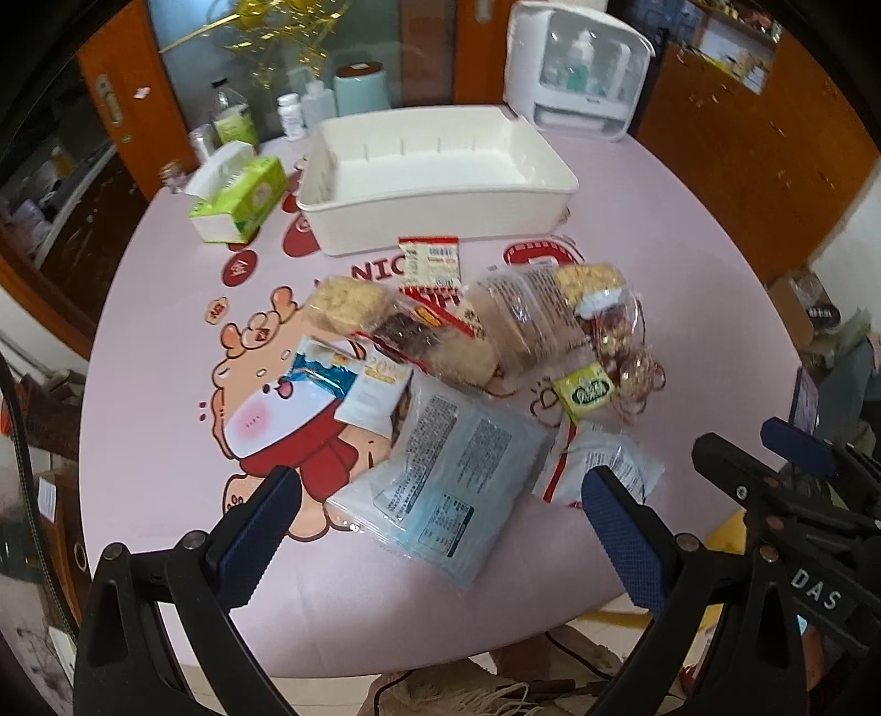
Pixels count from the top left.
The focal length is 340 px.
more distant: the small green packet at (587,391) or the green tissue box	green tissue box
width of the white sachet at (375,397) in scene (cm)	4.6
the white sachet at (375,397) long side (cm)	6.7
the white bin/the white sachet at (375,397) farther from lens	white bin
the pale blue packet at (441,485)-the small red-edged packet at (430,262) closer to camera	pale blue packet
